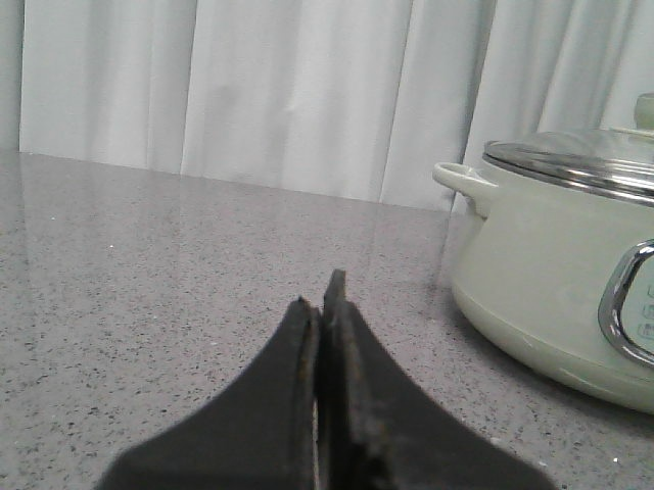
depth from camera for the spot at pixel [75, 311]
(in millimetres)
344 mm
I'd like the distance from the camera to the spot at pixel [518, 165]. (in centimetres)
32.9 cm
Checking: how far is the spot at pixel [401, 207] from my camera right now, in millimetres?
774 mm
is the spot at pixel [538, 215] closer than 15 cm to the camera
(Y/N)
N
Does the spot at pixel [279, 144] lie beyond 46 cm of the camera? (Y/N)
Y
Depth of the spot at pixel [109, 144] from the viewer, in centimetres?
78.9 cm
